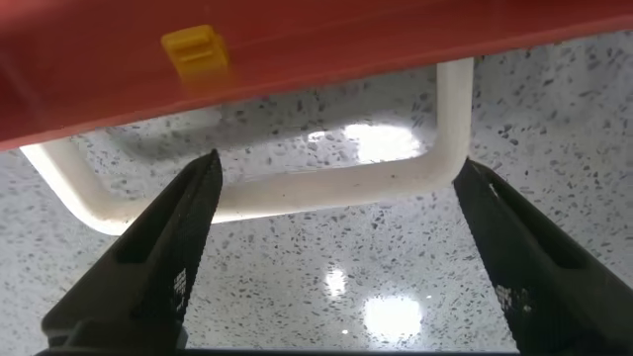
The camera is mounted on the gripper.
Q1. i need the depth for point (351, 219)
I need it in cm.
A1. 17.2 cm

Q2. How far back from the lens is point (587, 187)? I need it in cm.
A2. 15.3 cm

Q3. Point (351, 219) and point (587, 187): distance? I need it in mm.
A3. 115 mm

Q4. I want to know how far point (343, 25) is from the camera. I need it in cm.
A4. 11.4 cm

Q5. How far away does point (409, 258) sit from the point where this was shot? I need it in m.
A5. 0.186 m

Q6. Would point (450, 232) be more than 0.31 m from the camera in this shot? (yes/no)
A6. no

